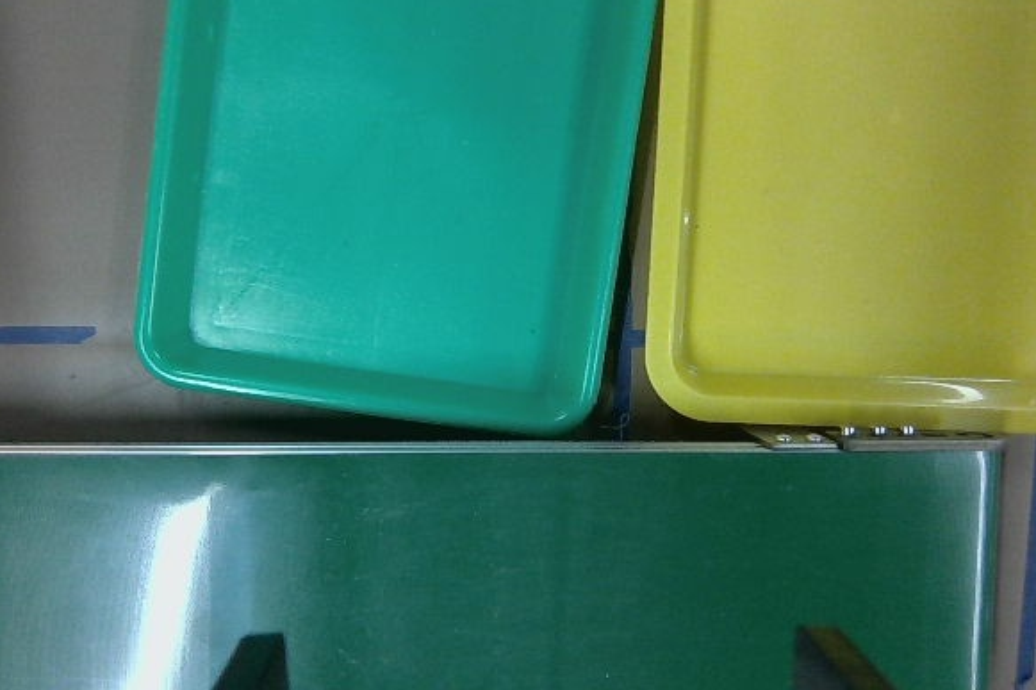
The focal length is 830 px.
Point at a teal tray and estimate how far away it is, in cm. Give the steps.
Location: (394, 127)
Opposite edges: (157, 127), (627, 181)
Apparent size = √((627 − 157)² + (181 − 127)²) = 473 px
True size ≈ 24.9 cm
Depth = focal length × true size ÷ apparent size = 830 × 24.9 ÷ 473 = 43.7 cm
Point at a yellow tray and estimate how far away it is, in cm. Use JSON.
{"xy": [847, 232], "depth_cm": 45.3}
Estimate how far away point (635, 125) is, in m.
0.430
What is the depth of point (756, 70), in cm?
44.7
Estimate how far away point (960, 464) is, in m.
0.394
